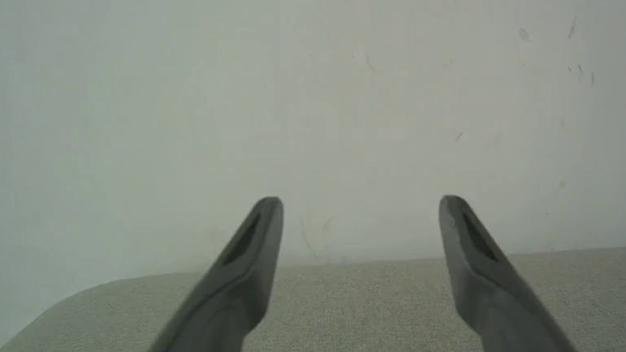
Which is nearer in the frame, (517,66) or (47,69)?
(517,66)

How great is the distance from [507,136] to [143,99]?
50.4cm

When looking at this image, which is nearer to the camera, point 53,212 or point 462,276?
point 462,276

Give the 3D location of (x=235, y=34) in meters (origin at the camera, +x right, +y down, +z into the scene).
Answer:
(-0.099, -0.181, 0.516)

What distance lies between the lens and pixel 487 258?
0.074 meters

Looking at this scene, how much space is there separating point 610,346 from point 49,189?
0.733 metres

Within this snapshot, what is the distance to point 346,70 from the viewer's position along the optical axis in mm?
516

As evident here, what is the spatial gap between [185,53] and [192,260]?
0.332 meters

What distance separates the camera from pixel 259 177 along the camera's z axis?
1.977ft

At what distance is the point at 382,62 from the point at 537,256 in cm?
30.4

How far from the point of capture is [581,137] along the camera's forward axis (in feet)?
1.671

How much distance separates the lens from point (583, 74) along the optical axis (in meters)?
0.473

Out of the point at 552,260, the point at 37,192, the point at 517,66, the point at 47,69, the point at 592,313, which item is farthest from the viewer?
the point at 37,192

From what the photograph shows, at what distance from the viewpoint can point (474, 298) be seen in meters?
0.073

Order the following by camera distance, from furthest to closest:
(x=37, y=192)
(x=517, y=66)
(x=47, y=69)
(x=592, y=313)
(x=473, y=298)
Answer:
(x=37, y=192)
(x=47, y=69)
(x=517, y=66)
(x=592, y=313)
(x=473, y=298)

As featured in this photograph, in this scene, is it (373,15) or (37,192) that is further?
(37,192)

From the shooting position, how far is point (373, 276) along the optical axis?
45.2 centimetres

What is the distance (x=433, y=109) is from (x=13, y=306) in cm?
78.9

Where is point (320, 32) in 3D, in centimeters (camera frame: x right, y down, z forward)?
(0.8, -18.3, 50.0)

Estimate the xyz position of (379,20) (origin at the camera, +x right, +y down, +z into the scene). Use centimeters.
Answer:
(8.2, -19.5, 48.3)

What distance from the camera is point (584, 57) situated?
0.463 meters

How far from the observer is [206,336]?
0.073m

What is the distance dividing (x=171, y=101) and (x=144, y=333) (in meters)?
0.295
